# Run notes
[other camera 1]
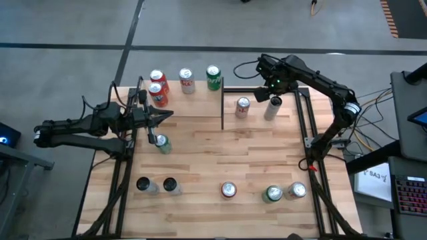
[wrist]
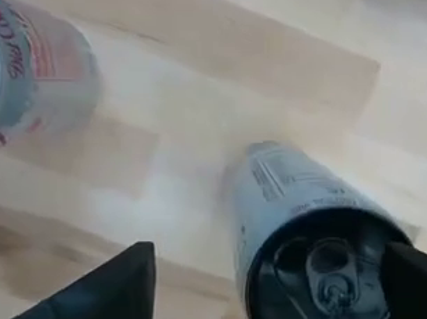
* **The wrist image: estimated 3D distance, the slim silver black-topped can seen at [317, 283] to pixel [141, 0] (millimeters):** 201
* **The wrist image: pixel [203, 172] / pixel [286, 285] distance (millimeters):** 155
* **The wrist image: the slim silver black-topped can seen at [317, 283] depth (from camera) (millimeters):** 134
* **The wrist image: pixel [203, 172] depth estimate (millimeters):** 285
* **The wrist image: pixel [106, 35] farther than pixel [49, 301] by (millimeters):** 198
